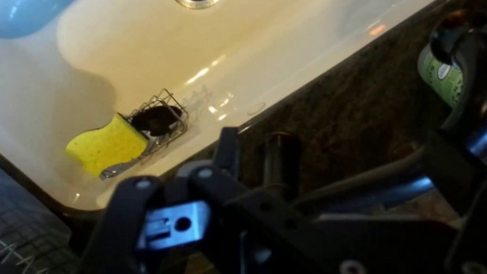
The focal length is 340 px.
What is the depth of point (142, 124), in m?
0.566
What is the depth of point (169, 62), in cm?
66.8
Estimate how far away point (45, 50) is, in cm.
64.8
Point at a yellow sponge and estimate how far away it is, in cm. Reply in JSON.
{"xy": [107, 146], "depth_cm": 55.4}
